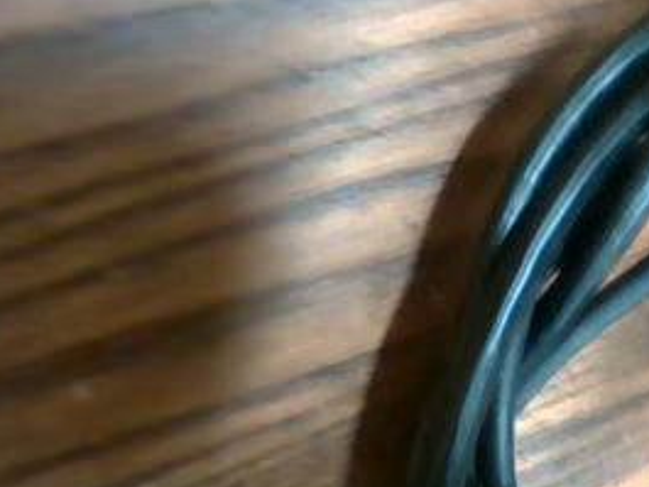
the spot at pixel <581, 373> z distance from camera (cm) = 10.4
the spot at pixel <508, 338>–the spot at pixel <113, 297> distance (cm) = 4.3
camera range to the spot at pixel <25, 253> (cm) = 8.3
